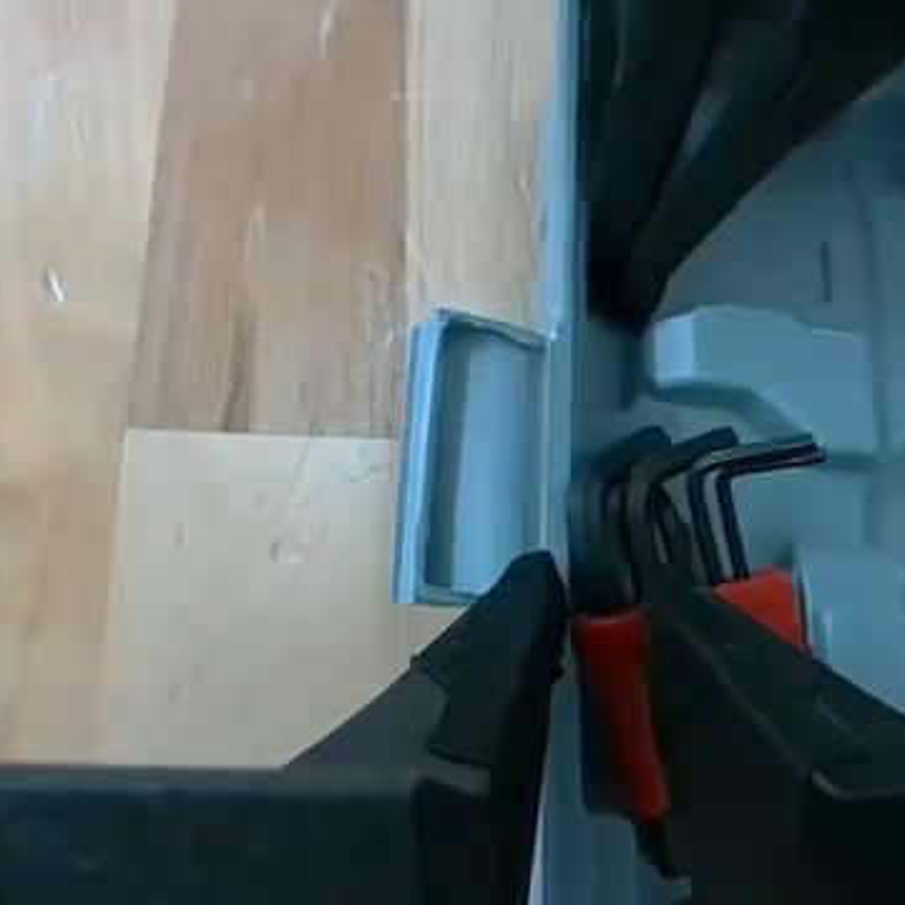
Input: How much lateral travel brings the tool tip in line with the red hex-key holder @ (x=624, y=705), in centimeters?
Output: right 0.4 cm
Input: How much distance separates the camera from the red hex-key holder @ (x=624, y=705), in centimeters?
Output: 10.5 cm
Input: In the wrist-mounted camera's picture, how far above or below the tool's aim does the red hex-key holder @ (x=624, y=705) appear, in centimeters?
Output: down 1.0 cm
